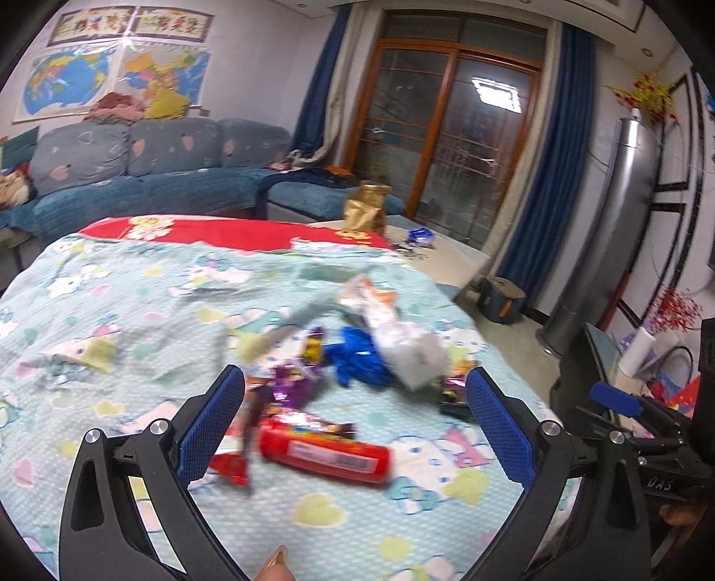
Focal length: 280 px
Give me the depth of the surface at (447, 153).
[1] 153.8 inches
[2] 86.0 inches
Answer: 2
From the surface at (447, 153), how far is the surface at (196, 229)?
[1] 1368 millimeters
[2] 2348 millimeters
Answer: 2
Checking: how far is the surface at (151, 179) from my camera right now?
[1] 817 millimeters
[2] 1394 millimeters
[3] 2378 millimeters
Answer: 2
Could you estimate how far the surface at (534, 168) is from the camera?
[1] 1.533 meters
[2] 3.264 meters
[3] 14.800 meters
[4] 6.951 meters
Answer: 1
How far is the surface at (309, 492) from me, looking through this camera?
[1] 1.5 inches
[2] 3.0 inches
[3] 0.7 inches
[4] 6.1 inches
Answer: 4
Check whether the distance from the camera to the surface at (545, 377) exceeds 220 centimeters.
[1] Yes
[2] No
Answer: 2
